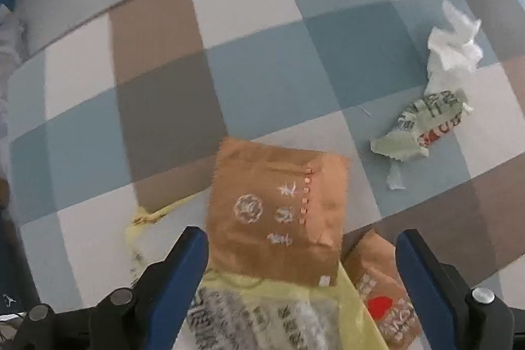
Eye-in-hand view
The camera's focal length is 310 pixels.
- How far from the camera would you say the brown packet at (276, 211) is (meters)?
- It's roughly 0.134 m from the lens.
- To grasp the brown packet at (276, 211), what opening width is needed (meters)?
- Something like 0.062 m.
